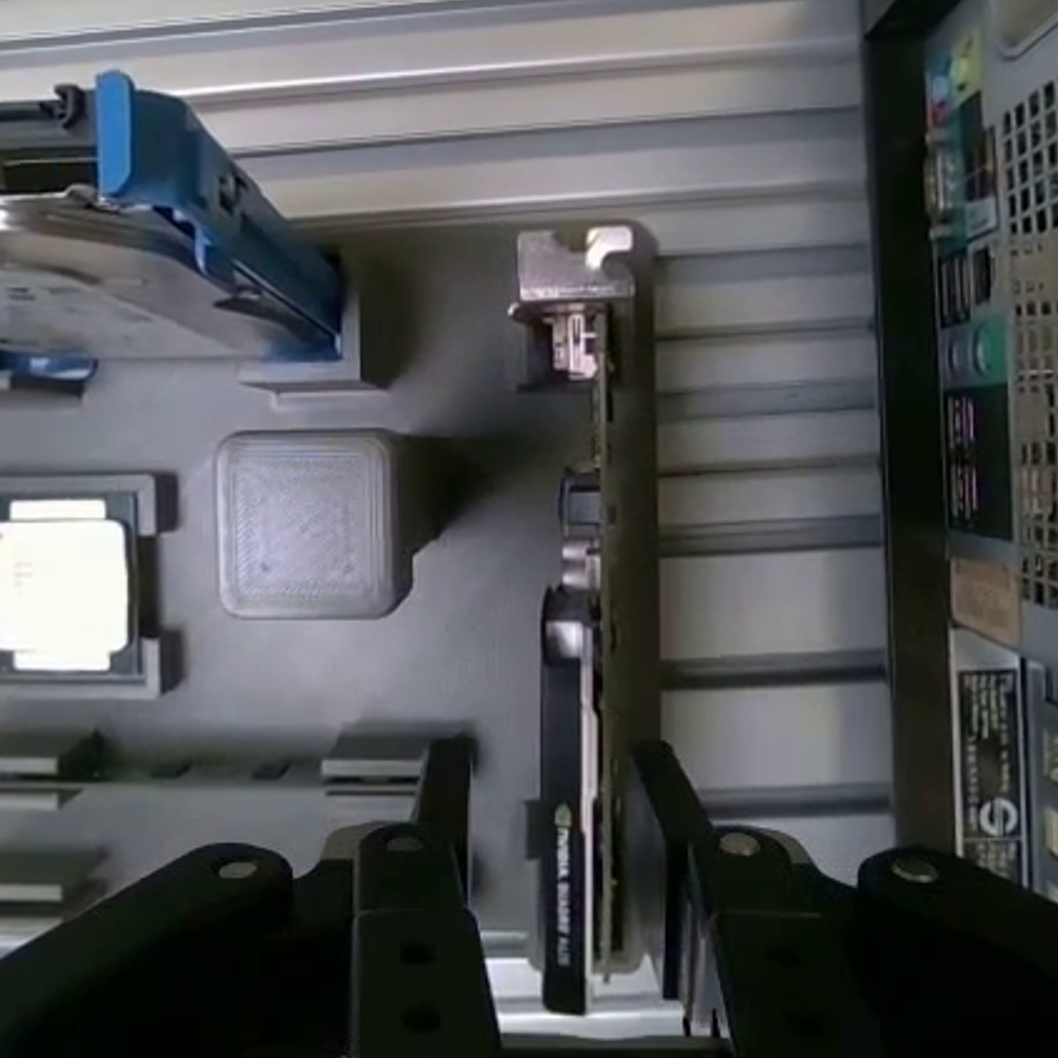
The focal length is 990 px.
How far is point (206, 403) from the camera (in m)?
0.288
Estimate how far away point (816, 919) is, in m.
0.096
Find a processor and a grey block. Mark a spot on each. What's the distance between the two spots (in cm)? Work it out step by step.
Processor: at (61, 584), depth ~ 27.8 cm
Grey block: at (311, 521), depth ~ 14.9 cm
Gap in the image plane ~ 9.6 cm
Depth gap = 27.8 - 14.9 = 12.9 cm
Straight-line distance = sqrt(gap in the image plane**2 + depth gap**2) = sqrt(9.6**2 + 12.9**2) = 16.1 cm
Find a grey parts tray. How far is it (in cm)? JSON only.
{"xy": [468, 609], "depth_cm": 28.6}
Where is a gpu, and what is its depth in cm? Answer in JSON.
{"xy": [601, 536], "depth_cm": 21.5}
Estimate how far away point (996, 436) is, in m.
0.232
